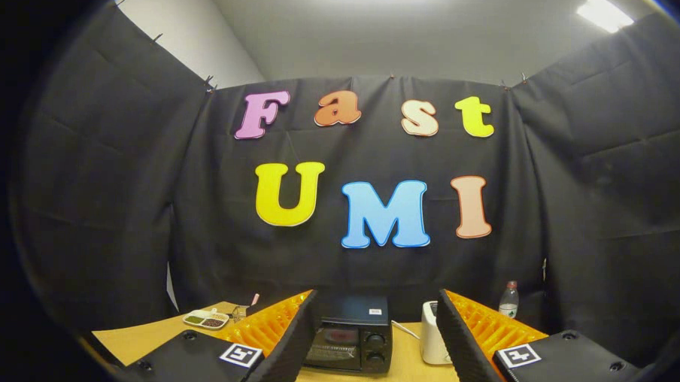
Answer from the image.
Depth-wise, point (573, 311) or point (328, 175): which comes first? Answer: point (573, 311)
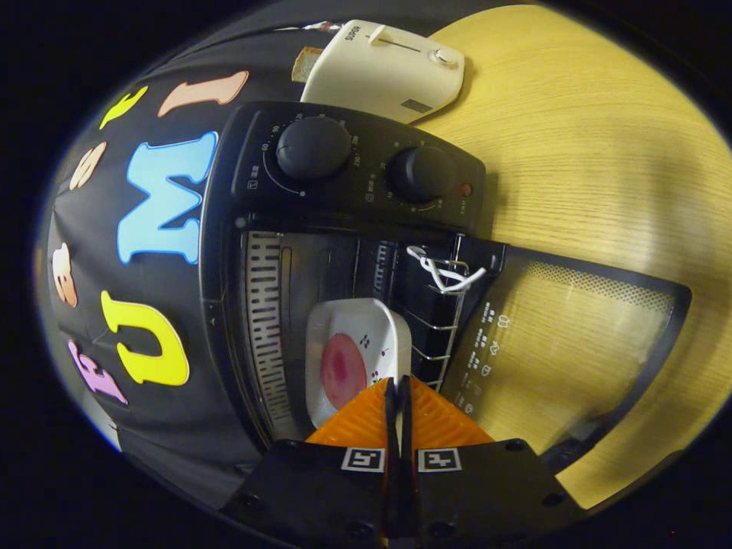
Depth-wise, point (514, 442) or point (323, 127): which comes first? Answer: point (514, 442)
